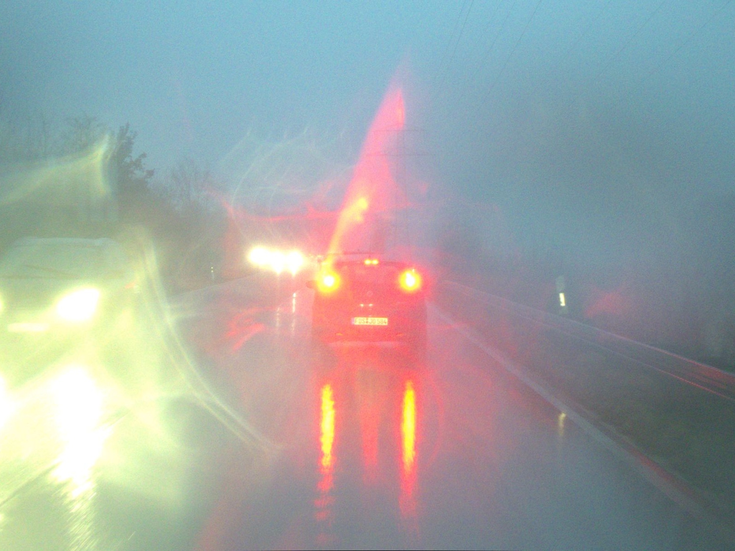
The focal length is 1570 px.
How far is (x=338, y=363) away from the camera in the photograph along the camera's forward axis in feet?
70.6

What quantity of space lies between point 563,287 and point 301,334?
149 inches

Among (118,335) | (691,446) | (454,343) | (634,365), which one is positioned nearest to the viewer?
(691,446)

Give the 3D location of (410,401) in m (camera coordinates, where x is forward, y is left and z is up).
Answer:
(21.51, -0.60, -1.70)

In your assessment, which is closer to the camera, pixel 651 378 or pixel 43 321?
pixel 651 378

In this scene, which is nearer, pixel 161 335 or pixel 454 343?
pixel 454 343

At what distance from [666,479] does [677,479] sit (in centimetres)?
9

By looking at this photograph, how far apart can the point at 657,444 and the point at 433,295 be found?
908 centimetres

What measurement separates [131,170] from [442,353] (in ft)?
86.9

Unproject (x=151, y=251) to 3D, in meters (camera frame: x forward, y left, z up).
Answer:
(23.15, 3.17, 0.34)

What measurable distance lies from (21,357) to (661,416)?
1178 cm

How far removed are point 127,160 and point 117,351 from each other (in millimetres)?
24134

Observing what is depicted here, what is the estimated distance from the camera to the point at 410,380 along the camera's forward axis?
2158cm

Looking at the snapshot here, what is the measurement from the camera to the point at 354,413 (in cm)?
2149

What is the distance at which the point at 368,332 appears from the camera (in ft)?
70.7

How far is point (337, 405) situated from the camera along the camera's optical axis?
2141 centimetres

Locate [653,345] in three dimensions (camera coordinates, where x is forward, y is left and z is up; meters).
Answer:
(16.06, -2.91, -0.71)

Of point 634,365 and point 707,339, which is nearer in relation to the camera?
point 707,339

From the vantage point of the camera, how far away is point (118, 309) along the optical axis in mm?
23110

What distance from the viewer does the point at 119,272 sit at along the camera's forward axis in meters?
23.1

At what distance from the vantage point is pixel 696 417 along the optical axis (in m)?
14.3

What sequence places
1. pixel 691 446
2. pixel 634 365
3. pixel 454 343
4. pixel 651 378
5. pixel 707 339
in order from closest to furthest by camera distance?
1. pixel 691 446
2. pixel 707 339
3. pixel 651 378
4. pixel 634 365
5. pixel 454 343

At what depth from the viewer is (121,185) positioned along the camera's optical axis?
46.3m
